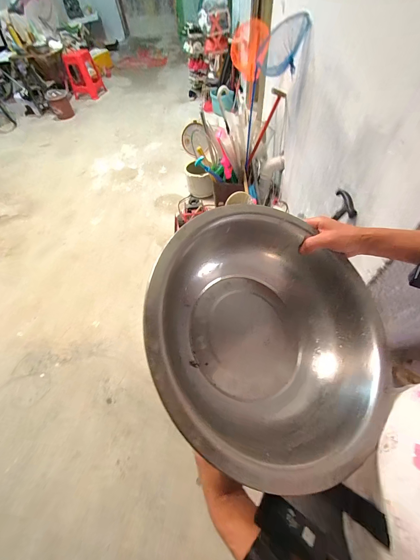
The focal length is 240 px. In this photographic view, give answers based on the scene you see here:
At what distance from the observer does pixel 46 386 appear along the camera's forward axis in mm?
1207

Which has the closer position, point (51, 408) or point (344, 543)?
point (344, 543)

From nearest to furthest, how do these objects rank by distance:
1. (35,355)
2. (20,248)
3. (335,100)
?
(335,100) < (35,355) < (20,248)

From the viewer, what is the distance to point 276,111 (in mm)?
1408

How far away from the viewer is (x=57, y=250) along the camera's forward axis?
5.670ft

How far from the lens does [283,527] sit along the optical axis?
24.4 centimetres

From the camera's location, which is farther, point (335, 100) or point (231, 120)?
point (231, 120)

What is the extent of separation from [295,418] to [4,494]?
4.326ft

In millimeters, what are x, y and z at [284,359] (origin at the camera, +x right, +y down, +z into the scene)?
(125, 134, 401)

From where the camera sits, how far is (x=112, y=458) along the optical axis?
3.423 ft

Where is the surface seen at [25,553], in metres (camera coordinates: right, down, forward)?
(-0.665, 0.984, 0.860)

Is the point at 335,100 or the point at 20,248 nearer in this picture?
the point at 335,100

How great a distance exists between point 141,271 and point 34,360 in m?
0.766

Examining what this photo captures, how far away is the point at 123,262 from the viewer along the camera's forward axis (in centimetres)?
167.1

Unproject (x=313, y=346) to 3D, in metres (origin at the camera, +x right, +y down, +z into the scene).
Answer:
(0.188, 0.120, 0.433)

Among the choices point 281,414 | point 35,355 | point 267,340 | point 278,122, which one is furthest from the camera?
point 278,122

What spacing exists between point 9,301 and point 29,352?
476 mm

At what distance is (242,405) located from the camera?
0.348 metres

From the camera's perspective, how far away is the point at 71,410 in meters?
1.148

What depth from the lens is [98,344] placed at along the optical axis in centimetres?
133.2

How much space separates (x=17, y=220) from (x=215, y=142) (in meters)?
1.701

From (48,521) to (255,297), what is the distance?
1.228 metres

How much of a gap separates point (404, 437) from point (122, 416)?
116.9cm
